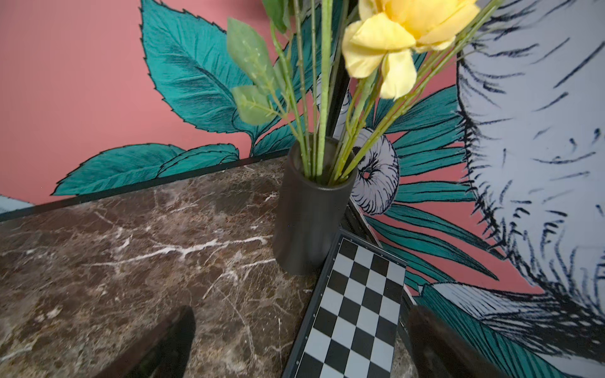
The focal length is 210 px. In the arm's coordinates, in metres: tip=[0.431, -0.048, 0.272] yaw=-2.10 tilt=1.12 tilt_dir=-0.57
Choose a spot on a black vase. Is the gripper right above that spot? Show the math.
Black vase: at (312, 203)
Going straight down, the gripper lands at: (283, 351)
Error right in the picture ≈ 0.018 m
Error up in the picture ≈ 0.106 m
Picture right, in the arm's axes = (cos(yaw), sin(yaw)) = (cos(-2.10), sin(-2.10)) = (-0.505, -0.863)
Picture up, in the arm's axes = (-sin(yaw), cos(yaw)) = (0.863, -0.505)
Move = error right × picture right + error up × picture up = 0.018 × (-0.505, -0.863) + 0.106 × (0.863, -0.505) = (0.082, -0.069) m
New position = tip + move = (0.431, -0.048) + (0.082, -0.069) = (0.513, -0.117) m
Length of the move = √(0.082² + (-0.069)²) = 0.107 m
Lined up (within 0.02 m)? 0.107 ≥ 0.02, so no
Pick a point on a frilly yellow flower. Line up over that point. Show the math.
Frilly yellow flower: at (398, 26)
Going straight down, the gripper lands at: (283, 351)
Error right in the picture ≈ 0.043 m
Error up in the picture ≈ 0.112 m
Picture right, in the arm's axes = (cos(yaw), sin(yaw)) = (cos(-2.10), sin(-2.10)) = (-0.505, -0.863)
Picture up, in the arm's axes = (-sin(yaw), cos(yaw)) = (0.863, -0.505)
Move = error right × picture right + error up × picture up = 0.043 × (-0.505, -0.863) + 0.112 × (0.863, -0.505) = (0.075, -0.094) m
New position = tip + move = (0.431, -0.048) + (0.075, -0.094) = (0.506, -0.142) m
Length of the move = √(0.075² + (-0.094)²) = 0.120 m
Lined up before moving (within 0.02 m)? 0.120 ≥ 0.02, so no
